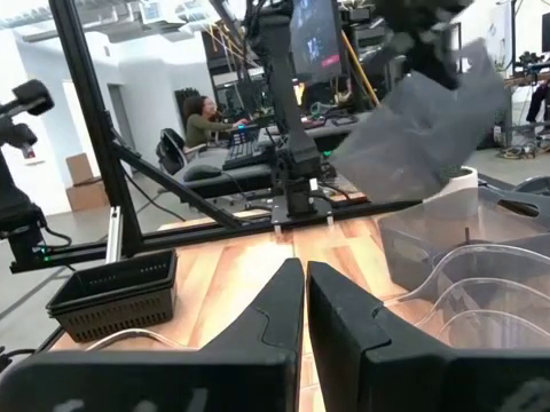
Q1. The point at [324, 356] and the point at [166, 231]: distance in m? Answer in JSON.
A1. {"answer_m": 0.793}

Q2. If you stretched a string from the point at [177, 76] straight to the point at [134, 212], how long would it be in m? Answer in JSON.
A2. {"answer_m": 4.322}

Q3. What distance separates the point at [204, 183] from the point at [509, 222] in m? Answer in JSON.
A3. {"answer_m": 0.761}

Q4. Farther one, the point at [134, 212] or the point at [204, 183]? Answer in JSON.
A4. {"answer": "point at [204, 183]"}

